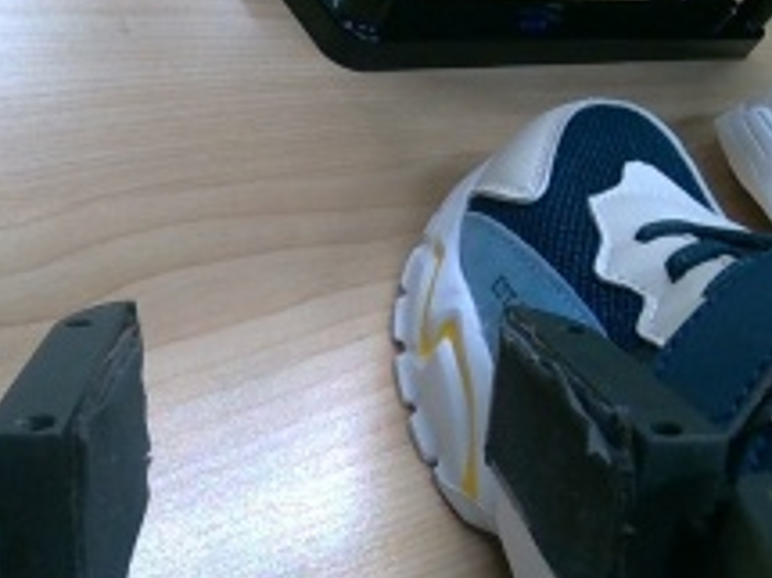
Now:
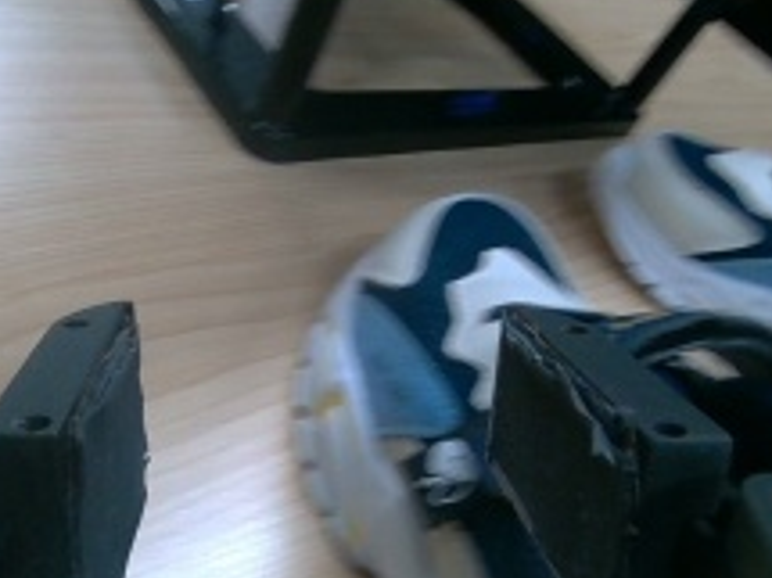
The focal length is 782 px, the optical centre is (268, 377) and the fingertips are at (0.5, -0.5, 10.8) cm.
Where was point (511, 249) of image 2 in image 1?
[651, 164]
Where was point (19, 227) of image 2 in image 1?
[81, 129]
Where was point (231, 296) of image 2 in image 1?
[319, 214]
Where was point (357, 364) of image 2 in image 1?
[469, 292]
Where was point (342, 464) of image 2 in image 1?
[454, 405]
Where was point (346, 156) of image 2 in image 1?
[438, 66]
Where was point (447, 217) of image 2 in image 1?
[573, 125]
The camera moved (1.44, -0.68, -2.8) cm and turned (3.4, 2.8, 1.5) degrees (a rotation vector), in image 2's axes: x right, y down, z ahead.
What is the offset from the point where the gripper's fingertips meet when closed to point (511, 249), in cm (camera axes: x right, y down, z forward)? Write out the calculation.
Match in image 1: (651, 164)
Lens distortion: small
With the camera's turn undone = (651, 164) rotated by (-3.4, -2.8, -1.5) degrees = (595, 208)
Disparity in x = 595 − 511 = 84 px
Pixels from centre = 595 − 268 = 327 px
Depth = (focal length × move right − pixels from centre × move ahead) ÷ disparity = (782 × 1.44 − 327 × (-2.8)) ÷ 84 = (1126.08 − (-915.6)) ÷ 84 = 2041.68 ÷ 84 = 24.3 cm
Right of the camera = (x − centre x) × depth ÷ focal length = (511 − 268) × 24.3 ÷ 782 = 7.6 cm
Down from the camera = (y − centre y) × depth ÷ focal length = (249 − 377) × 24.3 ÷ 782 = -4.0 cm
From the fingertips = (right, down, depth) − fingertips = (7.6, -4.0, 24.3) − (0.5, -0.5, 10.8) = (7.1, -3.5, 13.5) cm
Between the fingers? no
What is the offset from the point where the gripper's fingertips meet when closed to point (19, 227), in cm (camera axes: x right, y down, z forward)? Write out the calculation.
Match in image 1: (81, 129)
Lens distortion: small
With the camera's turn undone = (81, 129) rotated by (-3.4, -2.8, -1.5) degrees = (38, 182)
Disparity in y = 182 − 227 = -45 px
Pixels from centre = 182 − 377 = -195 px
Depth = (focal length × move down − pixels from centre × move ahead) ÷ disparity = (782 × (-0.68) − (-195) × (-2.8)) ÷ (-45) = (-531.76 − 546) ÷ (-45) = -1077.76 ÷ (-45) = 24.0 cm
Right of the camera = (x − centre x) × depth ÷ focal length = (19 − 268) × 24.0 ÷ 782 = -7.6 cm
Down from the camera = (y − centre y) × depth ÷ focal length = (227 − 377) × 24.0 ÷ 782 = -4.6 cm
From the fingertips = (right, down, depth) − fingertips = (-7.6, -4.6, 24.0) − (0.5, -0.5, 10.8) = (-8.1, -4.1, 13.2) cm
Between the fingers? no
